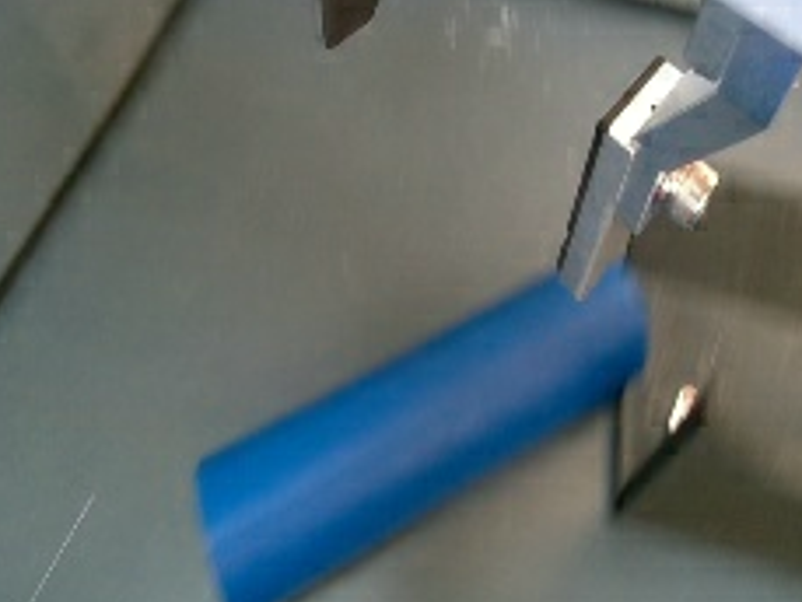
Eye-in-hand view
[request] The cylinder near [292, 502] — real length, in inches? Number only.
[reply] 5.9
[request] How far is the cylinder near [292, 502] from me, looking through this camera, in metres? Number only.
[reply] 0.158
